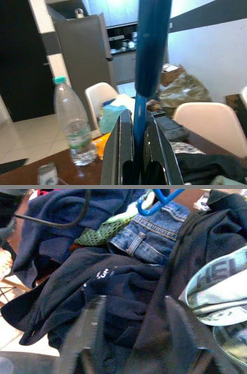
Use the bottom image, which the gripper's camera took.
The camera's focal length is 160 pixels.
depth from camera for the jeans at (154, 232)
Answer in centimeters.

Its depth is about 24.8 cm.

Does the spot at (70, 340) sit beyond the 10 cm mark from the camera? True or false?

False

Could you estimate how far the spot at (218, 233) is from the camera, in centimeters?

The spot at (218, 233) sits about 16.9 cm away.

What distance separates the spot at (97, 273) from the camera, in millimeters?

Close to 218 mm.

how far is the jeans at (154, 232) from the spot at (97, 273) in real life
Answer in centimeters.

~11.3 cm

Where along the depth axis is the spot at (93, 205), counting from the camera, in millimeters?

The spot at (93, 205) sits about 244 mm away.

